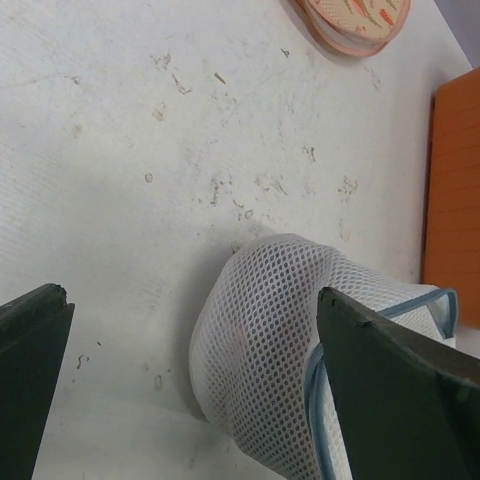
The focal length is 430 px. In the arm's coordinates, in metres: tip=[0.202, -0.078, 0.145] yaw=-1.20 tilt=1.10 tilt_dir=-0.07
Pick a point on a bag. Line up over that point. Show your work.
Bag: pixel (259, 375)
Going straight down, the gripper lands at: (47, 282)
Offset right in the picture ≈ 0.085 m
Offset up in the picture ≈ -0.050 m
Picture right, in the arm's axes = (cos(yaw), sin(yaw)) = (cos(-1.20), sin(-1.20)) = (0.362, -0.932)
Picture up, in the arm's axes = (-sin(yaw), cos(yaw)) = (0.932, 0.362)
Move = offset right × picture right + offset up × picture up = 0.085 × (0.362, -0.932) + (-0.050) × (0.932, 0.362) = (-0.016, -0.097) m
Target = tip + move = (0.202, -0.078) + (-0.016, -0.097) = (0.186, -0.175) m
Length of the move = √((-0.016)² + (-0.097)²) = 0.098 m
Lined up before the move (within 0.02 m)? 0.098 ≥ 0.02, so no
